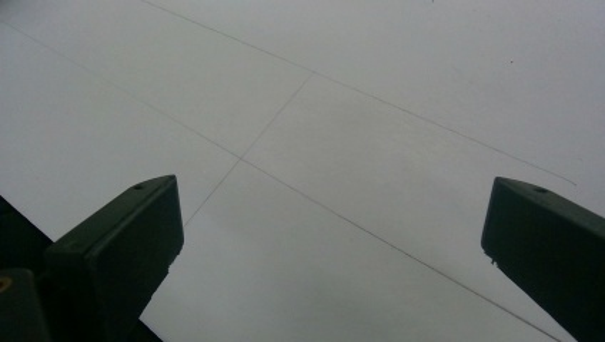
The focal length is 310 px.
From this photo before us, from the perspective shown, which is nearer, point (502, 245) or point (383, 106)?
point (502, 245)

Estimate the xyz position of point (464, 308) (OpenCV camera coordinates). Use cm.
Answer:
(8.6, 7.3, 16.2)

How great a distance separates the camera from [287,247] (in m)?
0.184

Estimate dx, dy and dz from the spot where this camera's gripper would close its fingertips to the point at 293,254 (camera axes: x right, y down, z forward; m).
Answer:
(-0.014, 0.042, 0.069)

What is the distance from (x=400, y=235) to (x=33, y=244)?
8.98 inches

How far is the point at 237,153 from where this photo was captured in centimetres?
21.7

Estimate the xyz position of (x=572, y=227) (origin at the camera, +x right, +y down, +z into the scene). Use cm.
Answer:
(5.6, 1.2, 6.4)

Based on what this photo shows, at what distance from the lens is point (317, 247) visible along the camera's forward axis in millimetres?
182

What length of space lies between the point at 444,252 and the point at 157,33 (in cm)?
29.5

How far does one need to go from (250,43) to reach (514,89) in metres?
0.211

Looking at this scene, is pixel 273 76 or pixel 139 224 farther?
pixel 273 76

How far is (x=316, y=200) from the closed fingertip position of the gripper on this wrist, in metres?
0.085

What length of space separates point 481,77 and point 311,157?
5.71 inches

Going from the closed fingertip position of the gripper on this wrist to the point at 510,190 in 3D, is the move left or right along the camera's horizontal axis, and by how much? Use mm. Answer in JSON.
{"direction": "right", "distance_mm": 45}

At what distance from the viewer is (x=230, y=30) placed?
0.278 meters

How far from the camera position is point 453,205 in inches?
7.42

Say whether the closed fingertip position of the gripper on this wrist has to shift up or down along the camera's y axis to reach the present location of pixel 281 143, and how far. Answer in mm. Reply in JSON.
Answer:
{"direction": "up", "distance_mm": 26}

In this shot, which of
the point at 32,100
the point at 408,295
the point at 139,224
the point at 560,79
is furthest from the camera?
the point at 32,100

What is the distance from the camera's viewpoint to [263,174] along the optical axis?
20.7 cm

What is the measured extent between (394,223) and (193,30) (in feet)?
0.791

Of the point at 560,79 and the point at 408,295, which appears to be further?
the point at 560,79

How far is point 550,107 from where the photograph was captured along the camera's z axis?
21.7cm

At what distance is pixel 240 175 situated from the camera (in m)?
0.208

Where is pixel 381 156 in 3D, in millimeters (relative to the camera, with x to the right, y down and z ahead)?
(53, -10, 208)

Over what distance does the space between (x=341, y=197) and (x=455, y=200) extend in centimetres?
7.0

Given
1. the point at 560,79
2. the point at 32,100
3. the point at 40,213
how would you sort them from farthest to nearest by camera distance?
the point at 32,100
the point at 560,79
the point at 40,213

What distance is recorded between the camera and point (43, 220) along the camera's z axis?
0.662 ft
